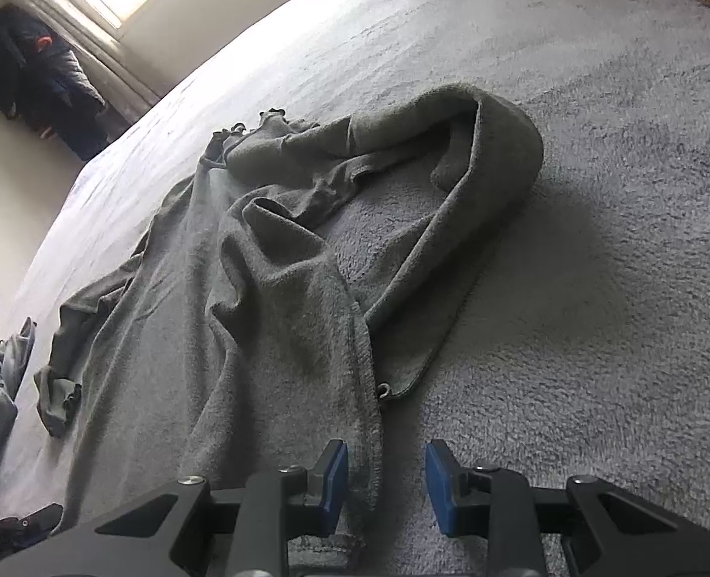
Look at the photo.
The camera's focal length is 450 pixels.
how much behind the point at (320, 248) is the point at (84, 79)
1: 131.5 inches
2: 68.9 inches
2
